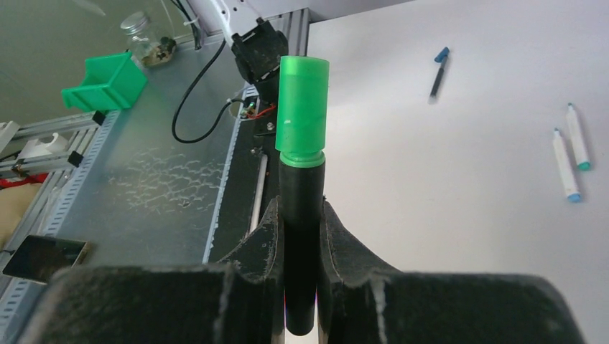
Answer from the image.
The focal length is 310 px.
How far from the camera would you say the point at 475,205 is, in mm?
The point at 475,205 sits about 395 millimeters away.
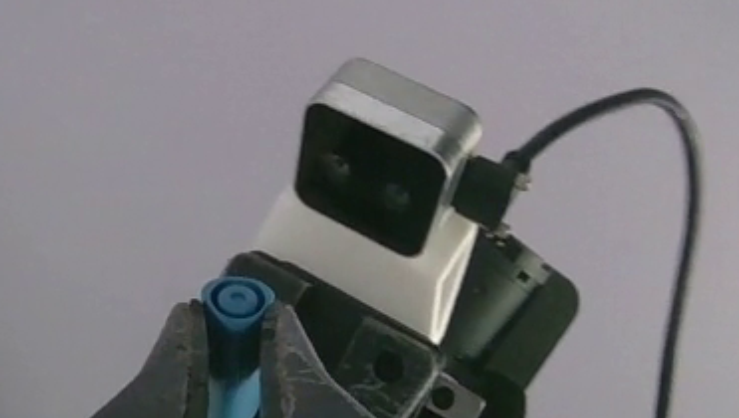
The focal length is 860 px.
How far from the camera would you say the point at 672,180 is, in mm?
The point at 672,180 sits about 688 millimeters away.
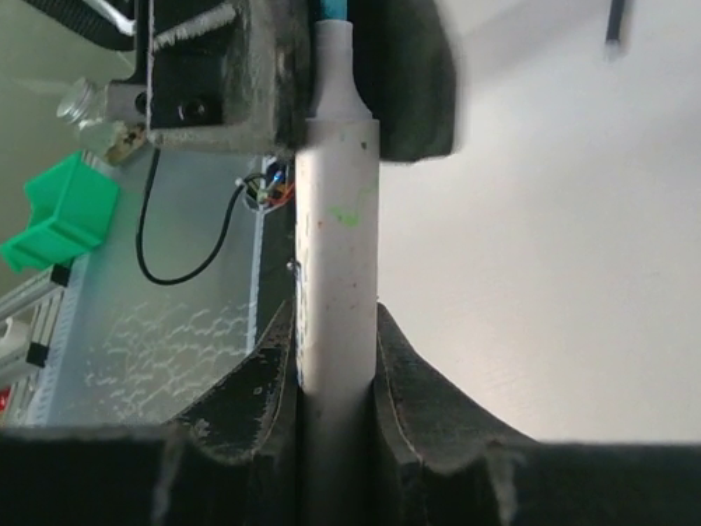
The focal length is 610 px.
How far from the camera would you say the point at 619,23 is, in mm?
The point at 619,23 sits about 443 millimeters away.
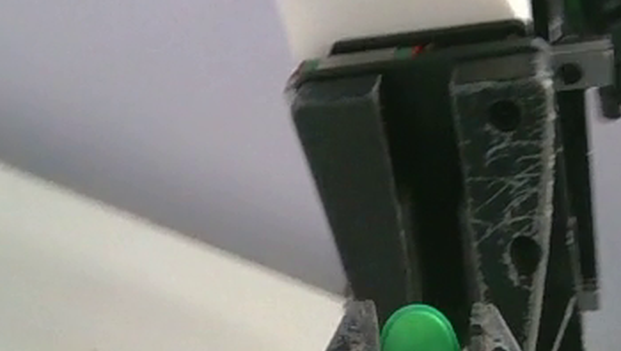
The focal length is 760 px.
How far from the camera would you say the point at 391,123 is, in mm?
The point at 391,123 sits about 188 millimeters away.
